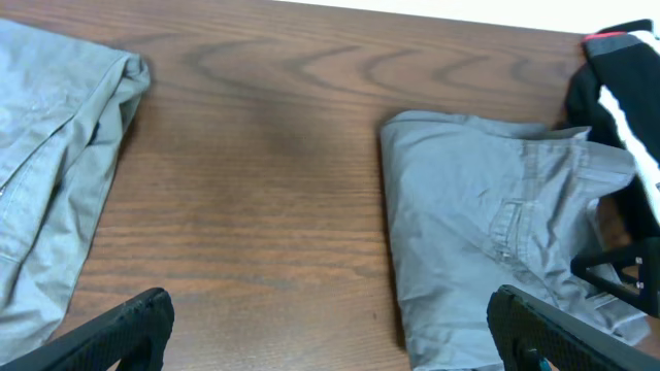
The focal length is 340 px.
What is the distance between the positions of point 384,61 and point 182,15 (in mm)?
249

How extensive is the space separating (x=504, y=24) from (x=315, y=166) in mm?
406

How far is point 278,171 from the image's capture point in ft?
1.149

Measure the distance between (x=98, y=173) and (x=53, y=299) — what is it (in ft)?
0.338

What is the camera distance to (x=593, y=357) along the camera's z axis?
0.061 m

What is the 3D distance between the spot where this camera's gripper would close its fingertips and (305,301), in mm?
233

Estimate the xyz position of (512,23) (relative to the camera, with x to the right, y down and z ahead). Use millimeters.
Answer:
(282, -257, 523)

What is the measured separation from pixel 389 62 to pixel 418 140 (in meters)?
0.146

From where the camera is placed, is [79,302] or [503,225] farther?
[503,225]

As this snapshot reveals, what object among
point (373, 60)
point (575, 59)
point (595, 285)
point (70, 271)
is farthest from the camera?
point (575, 59)

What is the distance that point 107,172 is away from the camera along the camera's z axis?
28.7 cm

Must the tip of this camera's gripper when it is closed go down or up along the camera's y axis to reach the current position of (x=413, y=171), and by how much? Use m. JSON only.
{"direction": "up", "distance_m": 0.048}

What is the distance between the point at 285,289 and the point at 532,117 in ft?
1.352

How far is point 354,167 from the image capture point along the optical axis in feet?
1.227

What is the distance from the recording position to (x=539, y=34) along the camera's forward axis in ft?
1.768

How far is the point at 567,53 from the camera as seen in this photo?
21.31 inches

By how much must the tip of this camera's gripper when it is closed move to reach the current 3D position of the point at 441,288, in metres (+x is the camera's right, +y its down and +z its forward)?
(0.096, 0.056, 0.197)

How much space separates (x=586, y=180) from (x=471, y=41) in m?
0.260

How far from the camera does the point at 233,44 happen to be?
1.271ft

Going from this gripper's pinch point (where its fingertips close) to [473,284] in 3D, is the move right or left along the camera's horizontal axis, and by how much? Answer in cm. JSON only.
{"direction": "right", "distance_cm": 12.8}

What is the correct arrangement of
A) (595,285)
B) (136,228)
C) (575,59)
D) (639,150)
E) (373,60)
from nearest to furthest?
(136,228)
(595,285)
(373,60)
(639,150)
(575,59)

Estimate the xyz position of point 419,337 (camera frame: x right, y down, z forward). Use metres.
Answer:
(0.073, 0.128, 0.281)

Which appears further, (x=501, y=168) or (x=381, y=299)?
(x=501, y=168)

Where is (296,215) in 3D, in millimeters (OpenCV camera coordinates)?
(-37, 30, 339)

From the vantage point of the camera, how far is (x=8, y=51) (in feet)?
0.900

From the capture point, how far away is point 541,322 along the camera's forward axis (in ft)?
0.241
